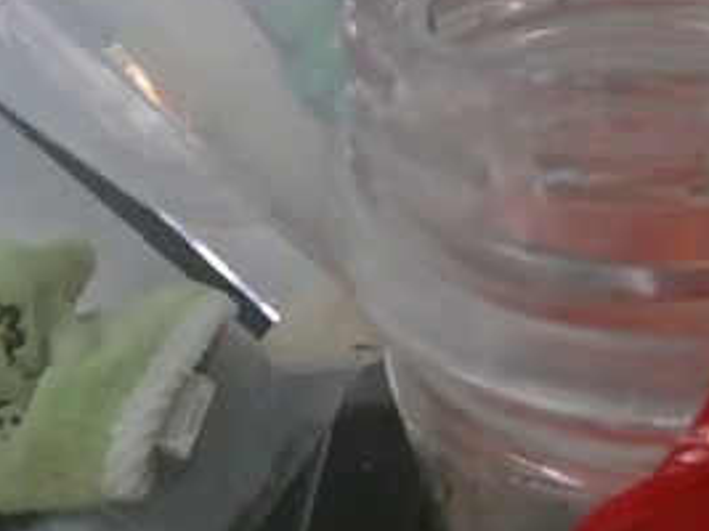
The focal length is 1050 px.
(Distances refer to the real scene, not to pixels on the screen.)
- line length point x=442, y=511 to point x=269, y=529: 1.1 centimetres
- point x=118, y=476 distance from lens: 28.0 centimetres
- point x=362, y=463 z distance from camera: 6.8 centimetres
